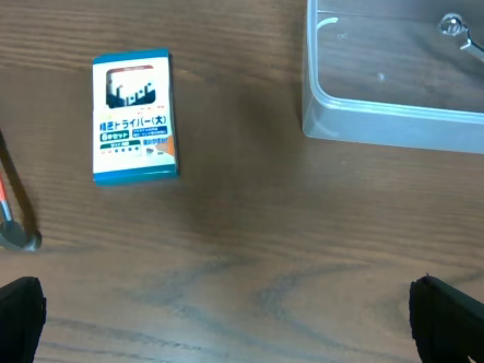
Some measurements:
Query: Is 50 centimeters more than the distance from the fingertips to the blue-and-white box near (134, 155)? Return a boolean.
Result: True
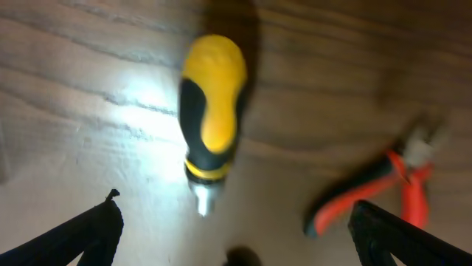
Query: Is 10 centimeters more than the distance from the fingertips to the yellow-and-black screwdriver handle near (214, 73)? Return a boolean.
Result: True
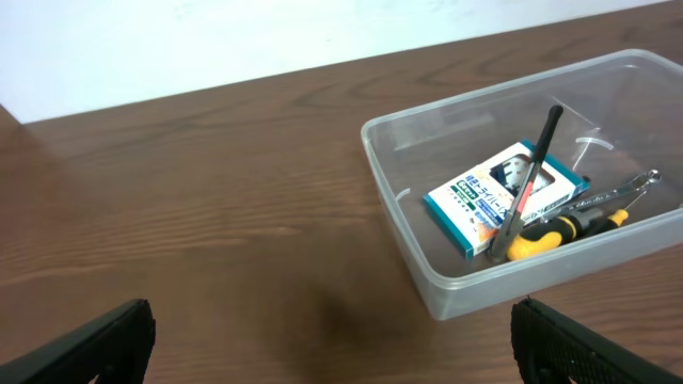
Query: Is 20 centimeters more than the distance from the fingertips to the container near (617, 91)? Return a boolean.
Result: False
